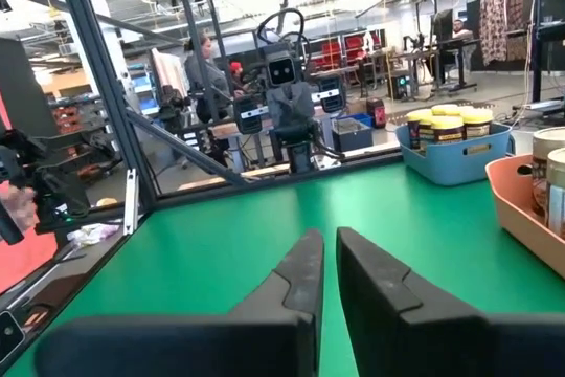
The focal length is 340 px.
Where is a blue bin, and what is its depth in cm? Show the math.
Pixel: (452, 167)
Edges: (403, 156), (506, 153)
Size in the image = √((506 − 403)² + (156 − 153)²) = 103 px
Physical size ≈ 18.2 cm
Depth = focal length × physical size ÷ size in the image = 340 × 18.2 ÷ 103 = 60.1 cm
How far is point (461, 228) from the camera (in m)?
0.440
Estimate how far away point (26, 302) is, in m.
0.484
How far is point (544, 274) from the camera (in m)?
0.336
